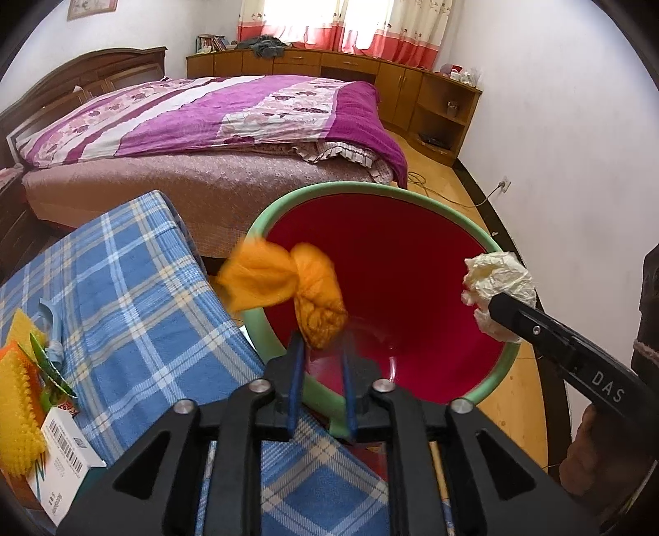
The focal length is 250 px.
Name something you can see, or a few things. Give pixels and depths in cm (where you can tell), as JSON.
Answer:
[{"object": "purple-covered bed", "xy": [214, 120], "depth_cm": 55.6}, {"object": "yellow scrubber", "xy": [17, 404]}, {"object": "white carton", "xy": [62, 458]}, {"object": "crumpled orange cloth", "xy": [297, 289], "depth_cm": 11.0}, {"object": "blue plaid table", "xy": [124, 289], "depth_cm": 17.5}]

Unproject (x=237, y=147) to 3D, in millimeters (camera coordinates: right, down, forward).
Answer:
(-225, -316, 556)

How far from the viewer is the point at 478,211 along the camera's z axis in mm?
1512

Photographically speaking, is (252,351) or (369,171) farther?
(369,171)

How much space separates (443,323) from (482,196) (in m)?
1.632

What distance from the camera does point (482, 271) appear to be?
0.150 metres

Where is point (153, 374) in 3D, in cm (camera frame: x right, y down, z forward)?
(-12.0, 7.1, 13.6)

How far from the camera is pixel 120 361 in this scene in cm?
13.4

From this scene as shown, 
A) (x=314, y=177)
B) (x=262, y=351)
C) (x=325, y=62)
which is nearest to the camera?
(x=262, y=351)

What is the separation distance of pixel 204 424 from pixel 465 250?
0.280 metres

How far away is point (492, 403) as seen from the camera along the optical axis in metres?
0.657

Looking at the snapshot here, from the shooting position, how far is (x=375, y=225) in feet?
0.977

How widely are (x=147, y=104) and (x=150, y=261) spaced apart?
5.144 feet

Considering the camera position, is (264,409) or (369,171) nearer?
(264,409)

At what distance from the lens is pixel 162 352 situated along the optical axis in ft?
0.486

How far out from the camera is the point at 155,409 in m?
0.120

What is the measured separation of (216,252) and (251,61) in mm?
2707

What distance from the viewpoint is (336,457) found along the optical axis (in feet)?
0.401
